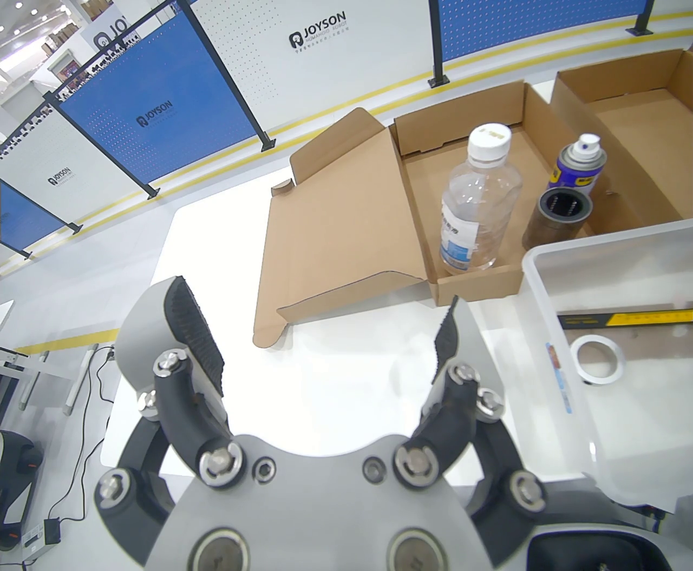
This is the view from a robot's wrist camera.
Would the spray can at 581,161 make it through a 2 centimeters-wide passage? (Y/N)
N
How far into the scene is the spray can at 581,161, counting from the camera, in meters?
roughly 0.247 meters
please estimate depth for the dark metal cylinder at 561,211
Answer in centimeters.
roughly 27.8 centimeters
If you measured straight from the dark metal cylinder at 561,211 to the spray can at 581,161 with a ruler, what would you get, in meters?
roughly 0.053 meters
